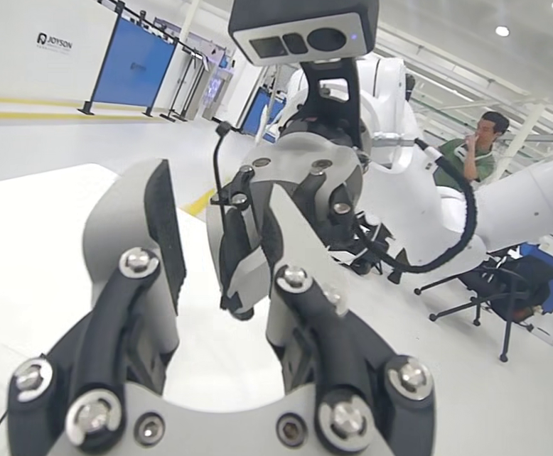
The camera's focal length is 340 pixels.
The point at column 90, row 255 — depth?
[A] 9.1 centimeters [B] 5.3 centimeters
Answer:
[A]
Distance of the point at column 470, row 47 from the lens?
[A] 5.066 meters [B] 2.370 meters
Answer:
[A]
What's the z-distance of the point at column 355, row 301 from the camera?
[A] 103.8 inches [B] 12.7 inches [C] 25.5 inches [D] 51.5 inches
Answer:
[A]
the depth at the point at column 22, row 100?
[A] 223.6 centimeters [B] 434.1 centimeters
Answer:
[A]
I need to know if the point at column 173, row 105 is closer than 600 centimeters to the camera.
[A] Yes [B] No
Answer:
[A]
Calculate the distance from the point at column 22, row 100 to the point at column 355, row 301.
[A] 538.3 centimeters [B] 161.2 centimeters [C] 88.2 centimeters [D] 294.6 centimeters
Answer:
[D]
